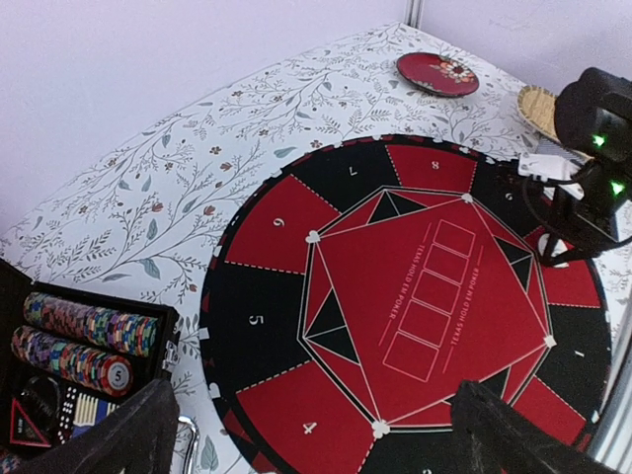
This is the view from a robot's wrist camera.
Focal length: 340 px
* **axial distance tip to the black case seen at x=161, y=365:** 0.12 meters
* **lateral correction for the black case seen at x=161, y=365:** left
